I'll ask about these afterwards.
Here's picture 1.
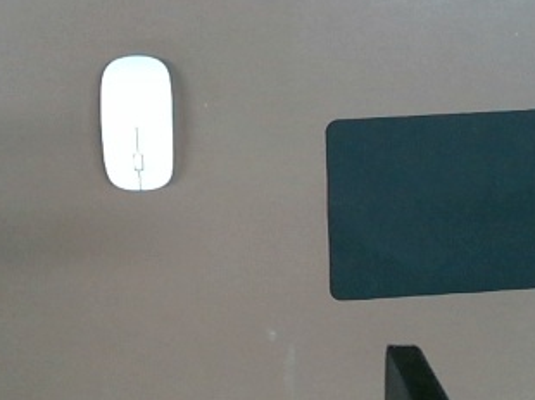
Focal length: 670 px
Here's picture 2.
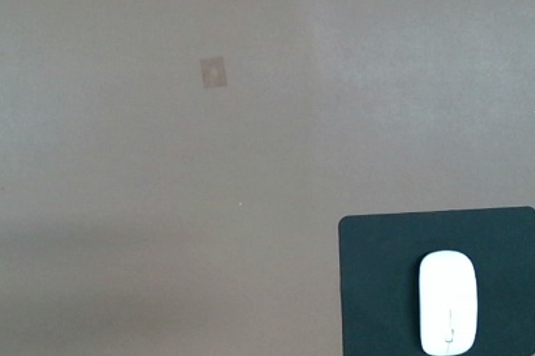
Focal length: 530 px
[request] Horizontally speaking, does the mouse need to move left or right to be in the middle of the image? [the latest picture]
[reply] Left.
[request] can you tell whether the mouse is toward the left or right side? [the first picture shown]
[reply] Left.
